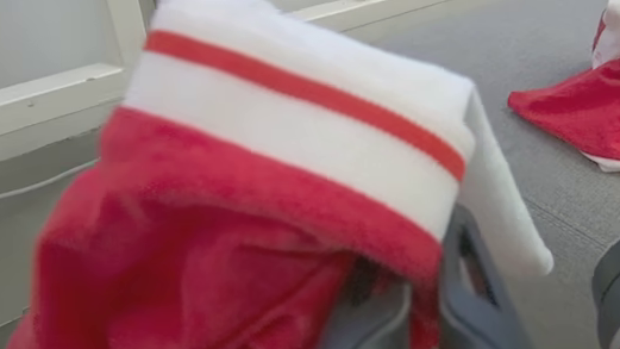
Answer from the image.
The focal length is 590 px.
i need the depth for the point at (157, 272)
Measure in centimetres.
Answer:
10 centimetres
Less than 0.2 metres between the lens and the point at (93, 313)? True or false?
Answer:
True
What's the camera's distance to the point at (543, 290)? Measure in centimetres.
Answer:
43 centimetres
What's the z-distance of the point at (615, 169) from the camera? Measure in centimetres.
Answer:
43 centimetres
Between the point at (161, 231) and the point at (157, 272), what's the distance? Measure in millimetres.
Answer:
8 millimetres
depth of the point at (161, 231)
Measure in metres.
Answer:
0.09 metres
